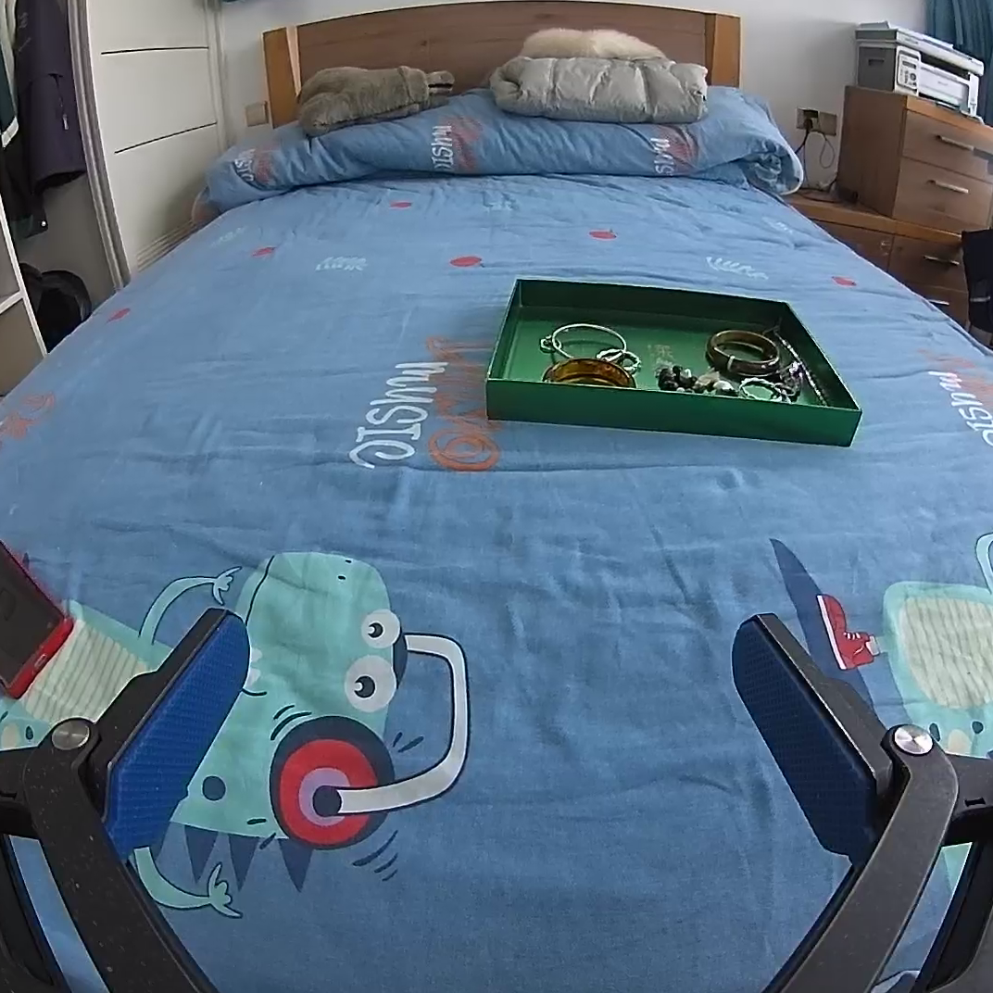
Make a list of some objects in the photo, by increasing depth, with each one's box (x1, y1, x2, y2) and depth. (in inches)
- gold bracelet: [543, 358, 635, 388]; 19.0 in
- green tray: [486, 279, 861, 446]; 22.4 in
- gray folded blanket: [491, 57, 707, 124]; 46.4 in
- black bag: [20, 262, 93, 351]; 47.0 in
- gray folded blanket: [298, 66, 454, 137]; 48.4 in

